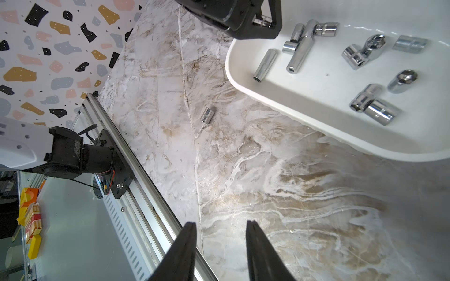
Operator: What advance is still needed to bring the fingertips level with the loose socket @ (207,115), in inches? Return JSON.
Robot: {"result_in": 8.5}
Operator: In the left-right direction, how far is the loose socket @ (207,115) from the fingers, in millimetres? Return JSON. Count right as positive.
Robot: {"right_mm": -29}
